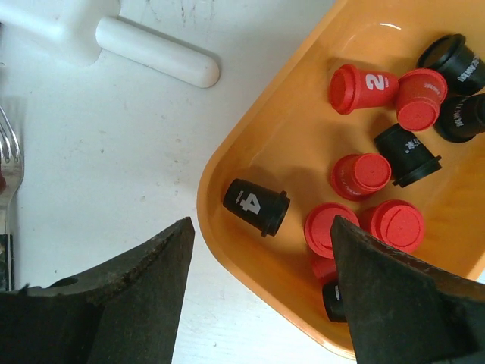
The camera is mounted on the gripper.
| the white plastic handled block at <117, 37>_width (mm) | 25 |
